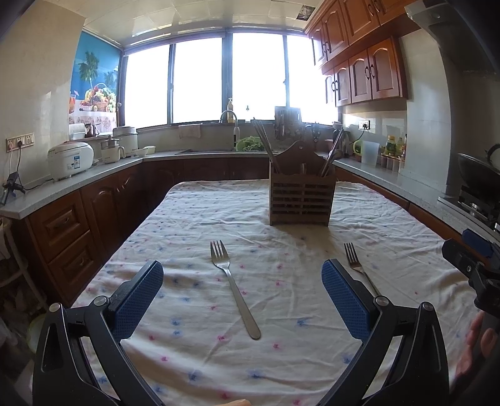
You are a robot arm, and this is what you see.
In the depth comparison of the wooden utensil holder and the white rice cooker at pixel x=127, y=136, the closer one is the wooden utensil holder.
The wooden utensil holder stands 10 cm high.
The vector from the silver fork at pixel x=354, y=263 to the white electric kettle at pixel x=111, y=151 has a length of 162 cm.
